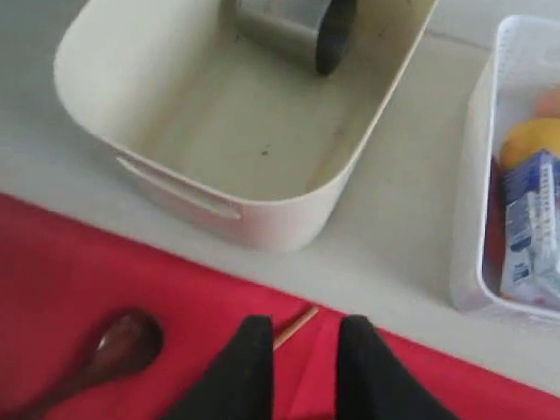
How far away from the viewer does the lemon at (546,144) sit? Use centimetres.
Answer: Roughly 37.1 centimeters.
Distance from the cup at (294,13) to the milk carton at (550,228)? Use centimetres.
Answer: About 23.9 centimeters, straight-line.
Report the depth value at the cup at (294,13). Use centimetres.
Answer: Roughly 40.3 centimeters from the viewpoint.
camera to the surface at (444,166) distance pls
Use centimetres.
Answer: It's 42.5 centimeters away.
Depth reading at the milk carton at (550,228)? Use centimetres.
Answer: About 31.0 centimeters from the camera.
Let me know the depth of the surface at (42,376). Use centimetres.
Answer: About 37.0 centimeters.
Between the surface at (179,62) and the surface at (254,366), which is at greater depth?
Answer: The surface at (179,62) is further.
